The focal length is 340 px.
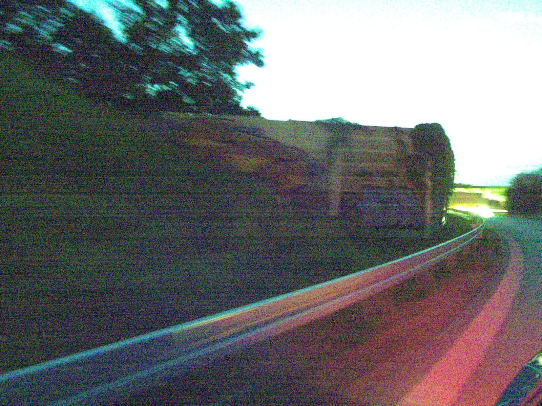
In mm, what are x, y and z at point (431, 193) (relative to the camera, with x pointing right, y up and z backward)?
(6406, 385, -13535)

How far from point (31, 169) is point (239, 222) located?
392 cm

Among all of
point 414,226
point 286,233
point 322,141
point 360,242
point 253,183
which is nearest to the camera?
point 286,233

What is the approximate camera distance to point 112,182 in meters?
6.54

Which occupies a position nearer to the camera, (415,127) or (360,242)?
(360,242)

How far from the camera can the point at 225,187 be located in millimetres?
8406

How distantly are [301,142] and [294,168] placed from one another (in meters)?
0.96

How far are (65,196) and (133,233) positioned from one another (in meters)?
1.20

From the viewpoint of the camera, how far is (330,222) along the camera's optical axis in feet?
30.0

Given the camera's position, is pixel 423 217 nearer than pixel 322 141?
No

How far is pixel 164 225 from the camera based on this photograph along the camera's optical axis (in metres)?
5.45

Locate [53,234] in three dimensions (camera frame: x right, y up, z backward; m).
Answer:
(-3.07, -0.43, -4.70)

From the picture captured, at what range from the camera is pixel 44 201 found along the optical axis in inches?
194

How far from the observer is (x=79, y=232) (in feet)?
15.9

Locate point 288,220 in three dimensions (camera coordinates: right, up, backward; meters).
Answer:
(0.36, -0.36, -7.08)

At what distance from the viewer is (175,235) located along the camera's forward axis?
5.57m

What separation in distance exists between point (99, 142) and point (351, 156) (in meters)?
8.82

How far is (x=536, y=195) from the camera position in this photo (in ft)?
154

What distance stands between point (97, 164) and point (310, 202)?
7565mm

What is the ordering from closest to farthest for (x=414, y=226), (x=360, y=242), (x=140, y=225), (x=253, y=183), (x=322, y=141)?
(x=140, y=225) → (x=360, y=242) → (x=253, y=183) → (x=322, y=141) → (x=414, y=226)

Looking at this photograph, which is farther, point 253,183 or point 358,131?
point 358,131

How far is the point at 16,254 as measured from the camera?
427 cm

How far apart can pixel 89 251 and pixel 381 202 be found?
35.7 ft
